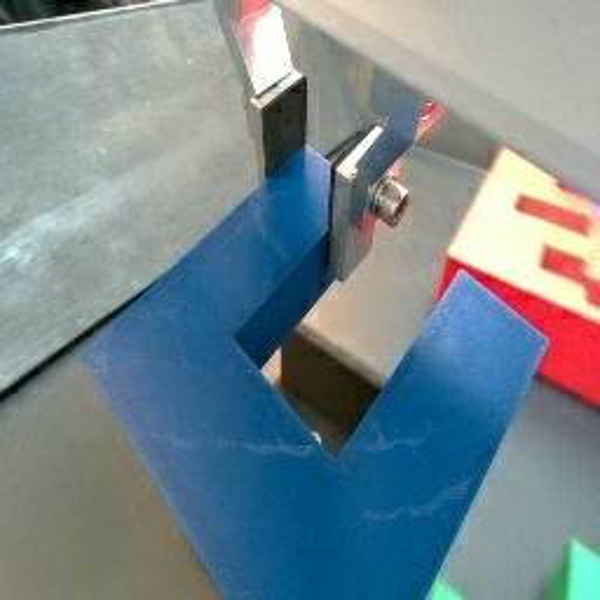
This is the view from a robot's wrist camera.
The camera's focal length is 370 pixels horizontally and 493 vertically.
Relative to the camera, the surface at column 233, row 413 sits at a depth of 10.7 centimetres.
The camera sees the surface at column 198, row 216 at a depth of 38.1 centimetres.
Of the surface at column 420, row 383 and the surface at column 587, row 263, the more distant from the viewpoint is the surface at column 587, row 263.
